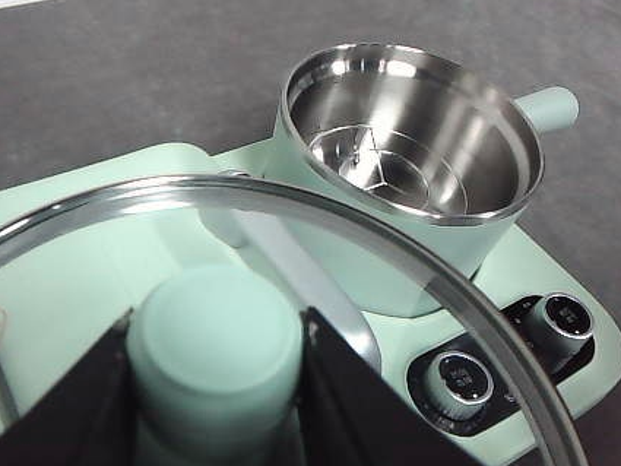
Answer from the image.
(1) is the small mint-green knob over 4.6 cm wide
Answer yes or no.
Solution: No.
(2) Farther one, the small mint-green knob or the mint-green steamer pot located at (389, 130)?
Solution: mint-green steamer pot
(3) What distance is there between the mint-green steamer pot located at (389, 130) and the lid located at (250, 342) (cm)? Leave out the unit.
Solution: 38.8
